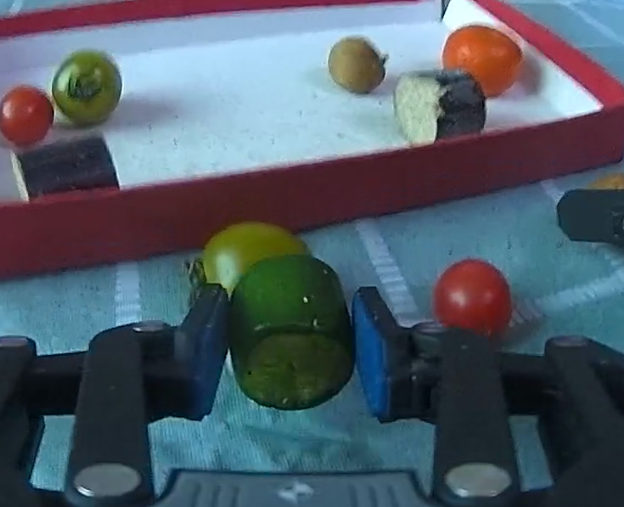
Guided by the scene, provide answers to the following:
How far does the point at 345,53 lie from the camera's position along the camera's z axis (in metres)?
0.32

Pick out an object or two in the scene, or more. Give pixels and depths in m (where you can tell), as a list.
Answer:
- yellow-green tomato (249, 250)
- red cherry tomato (471, 298): 0.188 m

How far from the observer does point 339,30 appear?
390 mm

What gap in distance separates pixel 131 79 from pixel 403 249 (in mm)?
183

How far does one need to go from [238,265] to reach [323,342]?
0.155 feet

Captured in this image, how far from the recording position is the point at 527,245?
0.788 ft

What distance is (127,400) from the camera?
0.268 feet

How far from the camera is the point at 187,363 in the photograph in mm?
102

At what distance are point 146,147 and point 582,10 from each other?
406 mm

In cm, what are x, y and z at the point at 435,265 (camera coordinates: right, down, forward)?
(4.5, 0.5, 23.0)

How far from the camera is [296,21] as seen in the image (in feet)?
1.24

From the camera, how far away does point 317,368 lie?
14.2 cm

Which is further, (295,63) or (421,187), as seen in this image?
(295,63)

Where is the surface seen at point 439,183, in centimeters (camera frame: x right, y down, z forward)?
(5.1, -2.7, 24.7)

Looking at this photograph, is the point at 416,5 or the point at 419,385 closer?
the point at 419,385

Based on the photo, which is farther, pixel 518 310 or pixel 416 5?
pixel 416 5

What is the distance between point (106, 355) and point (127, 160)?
187mm

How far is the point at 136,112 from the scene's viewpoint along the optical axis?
29.8cm
